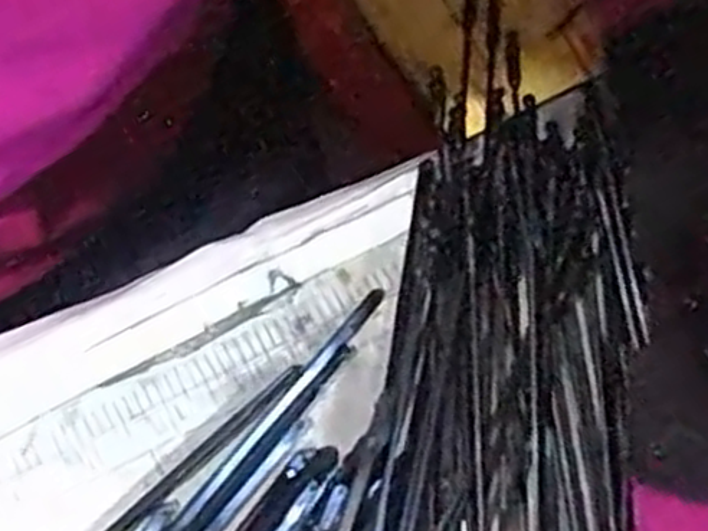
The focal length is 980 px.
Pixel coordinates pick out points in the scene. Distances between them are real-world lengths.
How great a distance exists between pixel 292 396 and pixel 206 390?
2.4 cm

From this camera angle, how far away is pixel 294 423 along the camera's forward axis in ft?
0.904

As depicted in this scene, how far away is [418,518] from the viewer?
0.274m

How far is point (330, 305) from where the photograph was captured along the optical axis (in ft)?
0.926

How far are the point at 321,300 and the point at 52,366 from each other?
7.8 centimetres

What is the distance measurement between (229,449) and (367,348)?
0.048m

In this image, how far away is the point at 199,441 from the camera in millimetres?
272

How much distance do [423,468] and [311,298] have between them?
5.5cm

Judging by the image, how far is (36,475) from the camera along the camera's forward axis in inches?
10.33

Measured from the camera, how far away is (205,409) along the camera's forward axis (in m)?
0.274

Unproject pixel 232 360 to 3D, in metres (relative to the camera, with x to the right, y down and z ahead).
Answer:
(-0.035, 0.027, 0.276)

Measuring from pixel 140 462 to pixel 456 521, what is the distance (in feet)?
0.286

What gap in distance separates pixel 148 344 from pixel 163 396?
0.050 feet

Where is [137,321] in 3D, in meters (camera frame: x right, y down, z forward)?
(-0.062, 0.016, 0.270)

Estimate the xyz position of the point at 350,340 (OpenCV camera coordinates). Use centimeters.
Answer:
(-0.3, 2.1, 28.2)

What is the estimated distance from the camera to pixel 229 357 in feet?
0.906

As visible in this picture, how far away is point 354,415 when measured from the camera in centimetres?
27.9

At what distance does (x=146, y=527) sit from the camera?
26.5 centimetres
